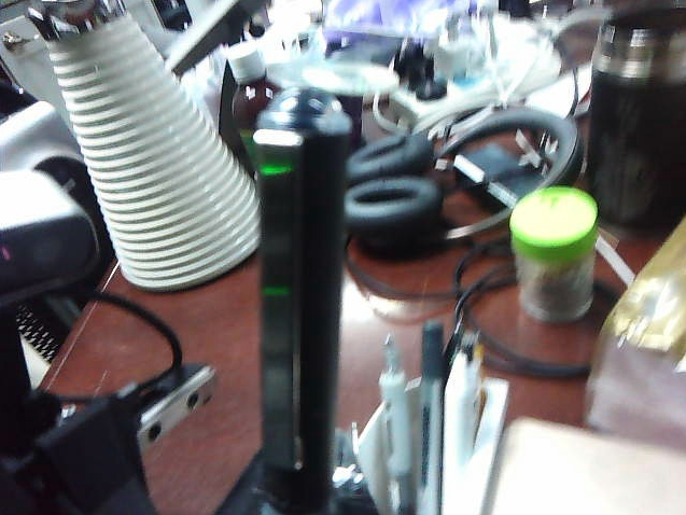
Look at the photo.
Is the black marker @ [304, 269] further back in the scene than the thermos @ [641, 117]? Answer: no
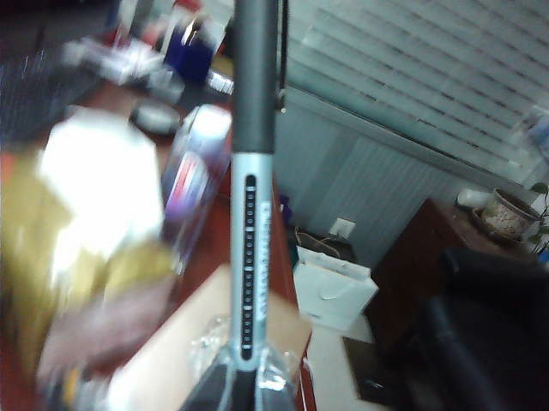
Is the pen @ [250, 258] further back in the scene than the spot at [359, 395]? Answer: no
